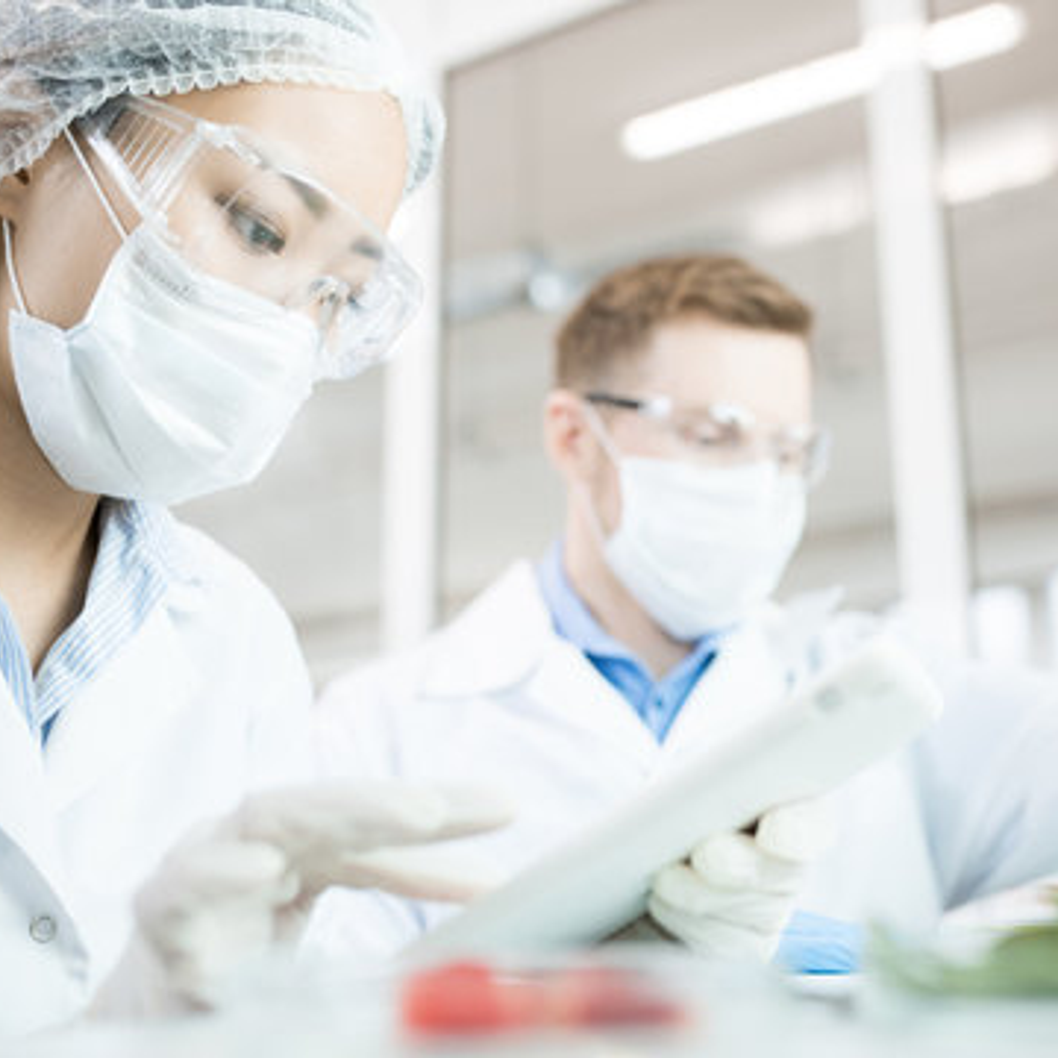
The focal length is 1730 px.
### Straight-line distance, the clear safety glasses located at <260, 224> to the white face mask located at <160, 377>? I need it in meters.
0.085 meters.

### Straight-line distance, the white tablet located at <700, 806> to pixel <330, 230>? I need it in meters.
0.358 meters.

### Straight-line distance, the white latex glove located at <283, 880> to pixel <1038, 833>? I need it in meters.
0.530 meters.

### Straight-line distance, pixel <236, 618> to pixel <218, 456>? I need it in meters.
0.125 meters.

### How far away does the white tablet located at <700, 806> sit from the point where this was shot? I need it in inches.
23.1 inches.

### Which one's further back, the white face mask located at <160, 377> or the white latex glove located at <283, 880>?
The white face mask.

